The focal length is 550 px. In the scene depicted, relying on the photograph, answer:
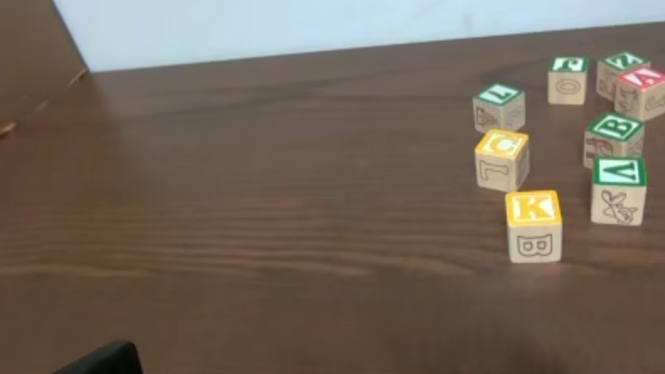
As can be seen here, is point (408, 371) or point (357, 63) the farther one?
point (357, 63)

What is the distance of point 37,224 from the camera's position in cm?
47.1

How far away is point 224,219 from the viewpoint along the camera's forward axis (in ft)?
1.37

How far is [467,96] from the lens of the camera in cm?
48.4

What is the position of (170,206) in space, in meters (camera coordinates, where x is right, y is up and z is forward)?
(-0.124, -0.015, 0.449)

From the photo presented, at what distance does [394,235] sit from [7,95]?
19.51 inches

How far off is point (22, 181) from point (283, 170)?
0.26 m

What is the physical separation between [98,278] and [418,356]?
23.4cm

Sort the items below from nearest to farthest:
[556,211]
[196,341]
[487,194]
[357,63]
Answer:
1. [556,211]
2. [196,341]
3. [487,194]
4. [357,63]

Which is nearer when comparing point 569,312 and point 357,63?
point 569,312

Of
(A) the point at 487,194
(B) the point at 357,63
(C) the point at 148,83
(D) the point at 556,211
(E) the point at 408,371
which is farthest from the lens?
(C) the point at 148,83

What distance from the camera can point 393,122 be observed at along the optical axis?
0.48m

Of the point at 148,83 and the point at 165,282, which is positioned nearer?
the point at 165,282

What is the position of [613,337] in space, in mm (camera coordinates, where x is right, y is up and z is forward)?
(141, -76, 258)

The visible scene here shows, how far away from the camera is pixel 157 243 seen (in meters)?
0.41

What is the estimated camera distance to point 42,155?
576 millimetres

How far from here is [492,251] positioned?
1.065 ft

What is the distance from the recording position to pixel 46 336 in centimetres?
36.1

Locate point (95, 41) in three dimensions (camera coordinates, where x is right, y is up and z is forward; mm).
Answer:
(-287, 179, 709)

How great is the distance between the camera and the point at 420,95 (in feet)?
1.65

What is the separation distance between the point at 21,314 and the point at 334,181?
0.23m

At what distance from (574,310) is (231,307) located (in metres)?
0.20

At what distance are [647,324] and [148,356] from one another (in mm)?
272
